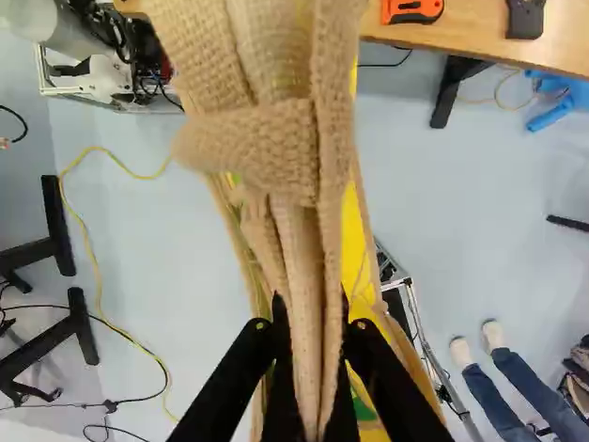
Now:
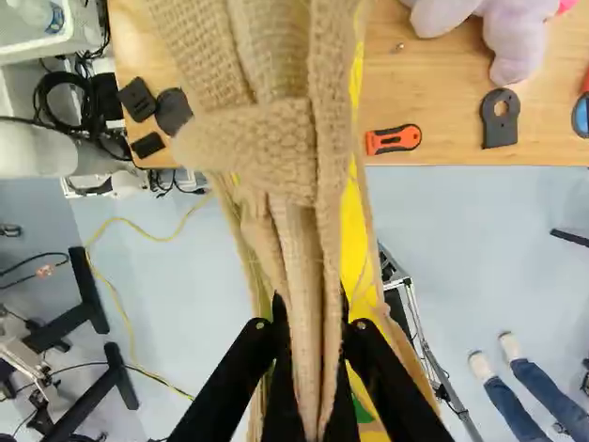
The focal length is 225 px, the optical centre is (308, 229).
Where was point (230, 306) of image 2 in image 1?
[209, 259]
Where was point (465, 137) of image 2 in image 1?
[488, 21]
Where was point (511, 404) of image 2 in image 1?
[488, 393]
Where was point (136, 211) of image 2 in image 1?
[119, 141]
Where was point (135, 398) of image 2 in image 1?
[96, 351]
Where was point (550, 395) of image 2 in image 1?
[531, 384]
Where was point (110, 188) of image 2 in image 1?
[87, 71]
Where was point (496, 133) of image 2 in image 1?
[521, 20]
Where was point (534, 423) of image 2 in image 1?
[511, 412]
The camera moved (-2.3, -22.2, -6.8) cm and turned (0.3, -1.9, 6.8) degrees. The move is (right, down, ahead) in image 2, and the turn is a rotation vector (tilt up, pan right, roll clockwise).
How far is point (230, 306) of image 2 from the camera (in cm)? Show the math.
Match in image 1: (209, 259)
Lens distortion: small
Without the rotation = (209, 259) rotated by (-0.3, 1.9, -6.8) degrees = (222, 271)
Parallax in y = 271 - 306 = -35 px
Pixels from centre = 271 - 229 = 42 px
Depth = (focal length * move down - pixels from centre * move ahead) / parallax = (225 * (-22.2) - 42 * (-6.8)) / (-35) = (-4995 - (-285.6)) / (-35) = -4709.4 / (-35) = 134.6 cm
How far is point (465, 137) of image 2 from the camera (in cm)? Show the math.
Match in image 1: (488, 21)
Lens distortion: too large to triangulate
Depth by eye ~ 44.2 cm
